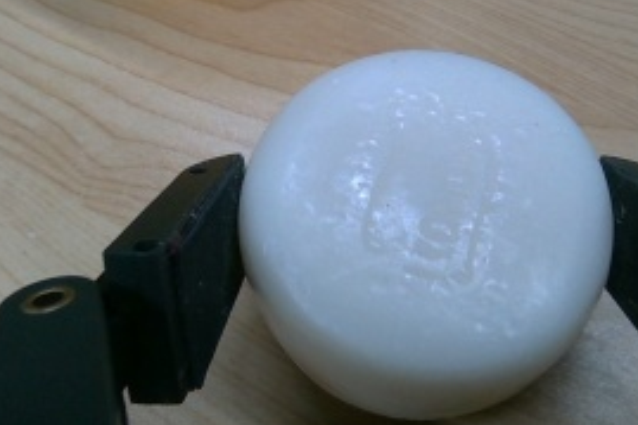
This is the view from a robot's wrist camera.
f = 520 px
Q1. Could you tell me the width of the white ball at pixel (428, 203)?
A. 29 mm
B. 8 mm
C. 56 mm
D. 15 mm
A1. C

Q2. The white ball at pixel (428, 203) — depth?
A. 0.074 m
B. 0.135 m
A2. A

